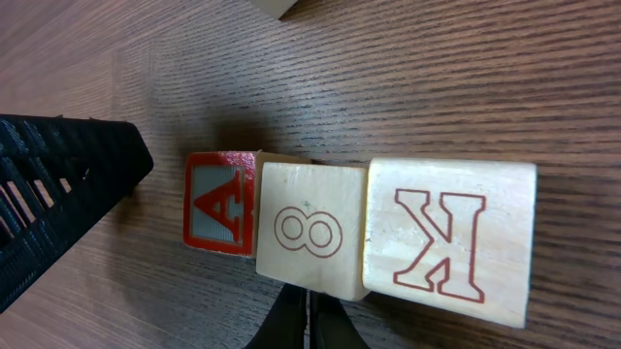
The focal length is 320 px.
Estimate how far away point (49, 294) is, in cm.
22.1
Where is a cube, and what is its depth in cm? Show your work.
Position in the image: (451, 206)
Edges: (443, 308), (453, 160)
Size in the image = √((453 − 443)² + (308 − 160)²) = 148 px
Actual size ≈ 2.8 cm
Distance = focal length × actual size / size in the image = 320 × 2.8 / 148 = 6.1 cm
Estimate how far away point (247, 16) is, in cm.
12.7
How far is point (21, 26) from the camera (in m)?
0.258
